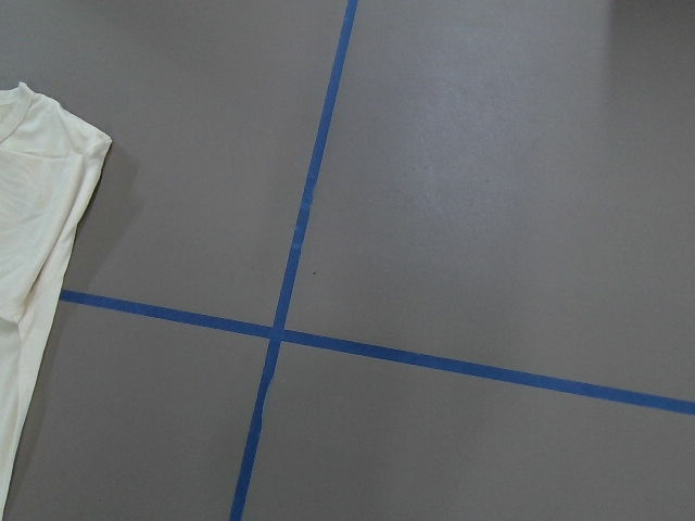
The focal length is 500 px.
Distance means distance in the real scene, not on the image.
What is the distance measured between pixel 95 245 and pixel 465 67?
1.256 ft

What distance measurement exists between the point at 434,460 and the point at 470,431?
1.43 inches

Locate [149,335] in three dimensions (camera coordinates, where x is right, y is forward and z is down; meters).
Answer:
(-0.172, 0.433, 0.066)

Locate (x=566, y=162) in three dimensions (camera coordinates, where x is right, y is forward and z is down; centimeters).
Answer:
(19.4, 44.8, -8.6)

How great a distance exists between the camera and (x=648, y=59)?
46.7 cm

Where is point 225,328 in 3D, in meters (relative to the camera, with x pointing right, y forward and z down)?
(-0.106, 0.430, 0.060)

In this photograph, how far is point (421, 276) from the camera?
430 millimetres

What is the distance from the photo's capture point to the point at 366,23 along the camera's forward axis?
497 millimetres

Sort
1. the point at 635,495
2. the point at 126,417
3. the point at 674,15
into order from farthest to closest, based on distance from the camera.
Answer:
the point at 674,15
the point at 126,417
the point at 635,495

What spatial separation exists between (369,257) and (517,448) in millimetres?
193

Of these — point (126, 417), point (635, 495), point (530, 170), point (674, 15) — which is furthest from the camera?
point (674, 15)

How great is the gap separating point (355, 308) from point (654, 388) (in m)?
0.245

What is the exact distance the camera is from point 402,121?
1.535ft

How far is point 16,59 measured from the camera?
20.27 inches

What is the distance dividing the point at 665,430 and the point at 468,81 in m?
0.339

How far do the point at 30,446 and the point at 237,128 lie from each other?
328 mm

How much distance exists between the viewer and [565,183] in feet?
1.453

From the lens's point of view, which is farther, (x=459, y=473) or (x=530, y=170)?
(x=530, y=170)

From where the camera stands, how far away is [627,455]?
1.263 ft

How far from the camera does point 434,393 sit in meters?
0.406

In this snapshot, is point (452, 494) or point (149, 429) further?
point (149, 429)

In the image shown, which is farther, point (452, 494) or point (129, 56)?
point (129, 56)

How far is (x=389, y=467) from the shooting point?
394 mm
